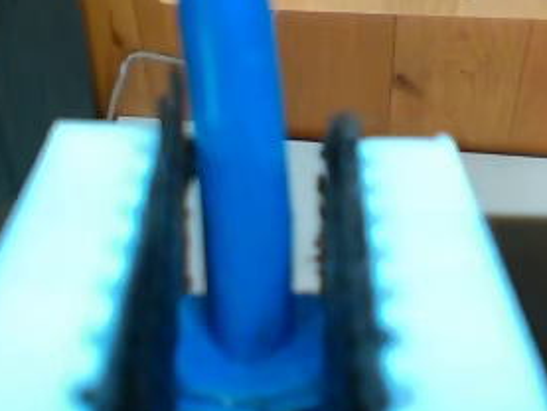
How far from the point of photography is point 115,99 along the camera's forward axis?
2068mm

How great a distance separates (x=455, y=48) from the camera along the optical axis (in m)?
1.90

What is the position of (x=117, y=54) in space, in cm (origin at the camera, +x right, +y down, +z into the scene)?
(-26.3, -25.4, 201.9)

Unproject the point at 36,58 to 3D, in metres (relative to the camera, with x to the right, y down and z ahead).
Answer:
(-0.315, -0.196, 1.598)

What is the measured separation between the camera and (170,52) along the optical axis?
2.00 m

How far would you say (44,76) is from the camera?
1661mm

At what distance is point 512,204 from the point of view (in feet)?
6.59

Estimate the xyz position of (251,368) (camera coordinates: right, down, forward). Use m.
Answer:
(-0.002, 0.015, 0.110)

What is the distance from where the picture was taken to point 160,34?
1968 mm

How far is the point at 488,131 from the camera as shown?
203.2 centimetres

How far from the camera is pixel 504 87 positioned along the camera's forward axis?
1944mm

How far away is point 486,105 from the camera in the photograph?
6.518 ft
